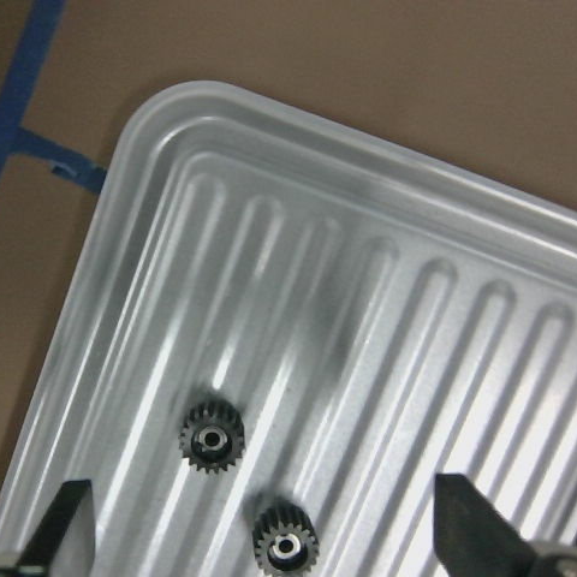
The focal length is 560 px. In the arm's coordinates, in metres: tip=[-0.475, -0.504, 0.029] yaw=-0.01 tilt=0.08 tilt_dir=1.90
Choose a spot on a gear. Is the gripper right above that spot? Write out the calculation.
Gear: pixel (212, 441)
Going straight down, the gripper lands at: (256, 457)
Error right in the image ~ -0.014 m
Error up in the image ~ 0.008 m
Image right, in the arm's axes = (cos(yaw), sin(yaw)) = (cos(-0.01), sin(-0.01)) = (1.000, -0.010)
Image up, in the arm's axes = (-sin(yaw), cos(yaw)) = (0.010, 1.000)
Move = error right * image right + error up * image up = -0.014 * (1.000, -0.010) + 0.008 * (0.010, 1.000) = (-0.014, 0.008) m
Target = tip + move = (-0.475, -0.504) + (-0.014, 0.008) = (-0.489, -0.496) m
Distance to move = sqrt((-0.014)**2 + 0.008**2) = 0.016 m
Lined up (within 0.02 m)? 0.016 < 0.02, so yes
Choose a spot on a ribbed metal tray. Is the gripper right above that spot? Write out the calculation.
Ribbed metal tray: pixel (391, 309)
Going straight down, the gripper lands at: (256, 457)
Error right in the image ~ 0.046 m
Error up in the image ~ 0.049 m
Image right, in the arm's axes = (cos(yaw), sin(yaw)) = (cos(-0.01), sin(-0.01)) = (1.000, -0.010)
Image up, in the arm's axes = (-sin(yaw), cos(yaw)) = (0.010, 1.000)
Move = error right * image right + error up * image up = 0.046 * (1.000, -0.010) + 0.049 * (0.010, 1.000) = (0.046, 0.049) m
Target = tip + move = (-0.475, -0.504) + (0.046, 0.049) = (-0.429, -0.455) m
Distance to move = sqrt(0.046**2 + 0.049**2) = 0.067 m
Lined up (within 0.02 m)? 0.067 >= 0.02, so no
